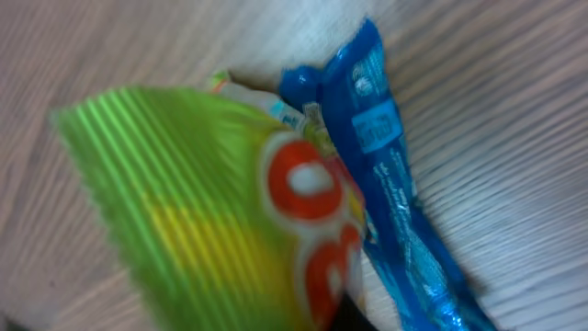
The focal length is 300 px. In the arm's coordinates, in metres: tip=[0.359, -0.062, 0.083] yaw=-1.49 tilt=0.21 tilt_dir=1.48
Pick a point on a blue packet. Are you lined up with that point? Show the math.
Blue packet: pixel (342, 91)
Going straight down, the gripper lands at: (324, 163)
Offset right in the picture ≈ 0.007 m
Offset up in the picture ≈ 0.043 m
Picture right, in the arm's axes = (cos(yaw), sin(yaw)) = (cos(-1.49), sin(-1.49)) = (0.081, -0.997)
Picture up, in the arm's axes = (-sin(yaw), cos(yaw)) = (0.997, 0.081)
Move = offset right × picture right + offset up × picture up = 0.007 × (0.081, -0.997) + 0.043 × (0.997, 0.081) = (0.043, -0.003) m
Target = tip + move = (0.359, -0.062) + (0.043, -0.003) = (0.402, -0.065) m
Distance to move = √(0.043² + (-0.003)²) = 0.043 m
Lined up (within 0.02 m)? 0.043 ≥ 0.02, so no
